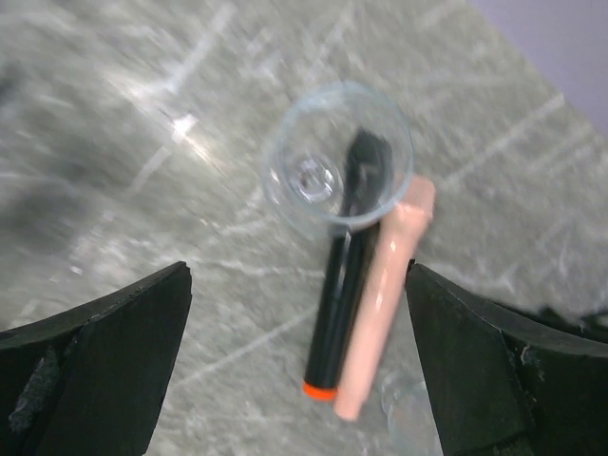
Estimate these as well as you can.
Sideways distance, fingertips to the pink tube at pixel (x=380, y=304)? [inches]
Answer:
Right: 3 inches.
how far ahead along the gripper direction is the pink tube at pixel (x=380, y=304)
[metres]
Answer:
0.08 metres.
